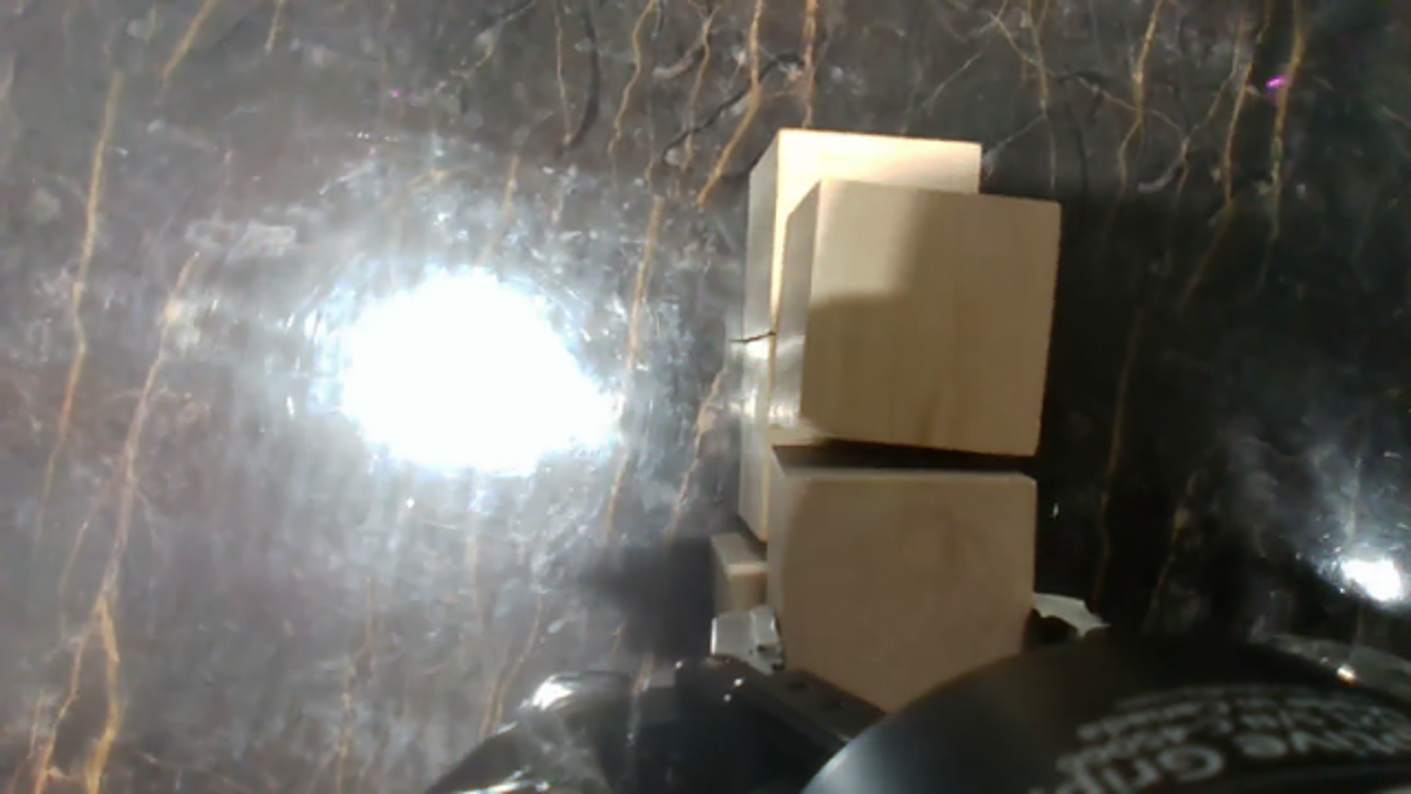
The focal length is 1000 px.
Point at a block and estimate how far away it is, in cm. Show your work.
Location: (918, 265)
Edges: (901, 445), (927, 190)
Span in the image = sqrt((927 - 901)**2 + (445 - 190)**2) = 256 px
Actual span ~ 5.0 cm
Depth = focal length * actual span / span in the image = 1000 * 5.0 / 256 = 19.5 cm
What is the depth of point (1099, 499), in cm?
30.1
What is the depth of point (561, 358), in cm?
28.2
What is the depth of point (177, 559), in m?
0.272
